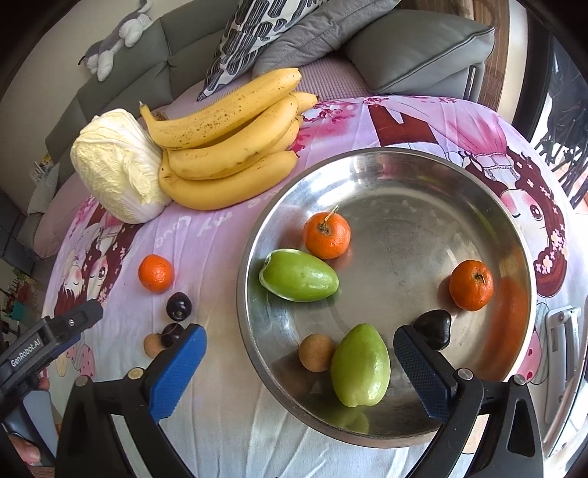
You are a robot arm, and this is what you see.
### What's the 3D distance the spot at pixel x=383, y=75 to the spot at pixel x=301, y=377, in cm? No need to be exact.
44

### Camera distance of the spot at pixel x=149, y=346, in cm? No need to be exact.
17

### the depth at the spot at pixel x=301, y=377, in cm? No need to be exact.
14

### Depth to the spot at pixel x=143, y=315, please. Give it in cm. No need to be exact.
20

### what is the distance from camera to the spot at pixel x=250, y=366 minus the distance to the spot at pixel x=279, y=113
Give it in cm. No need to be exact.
-4

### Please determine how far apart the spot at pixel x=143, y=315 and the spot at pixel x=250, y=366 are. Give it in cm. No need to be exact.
14

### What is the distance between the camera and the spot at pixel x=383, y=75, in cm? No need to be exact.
27

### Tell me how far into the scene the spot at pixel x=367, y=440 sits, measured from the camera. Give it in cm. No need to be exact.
9

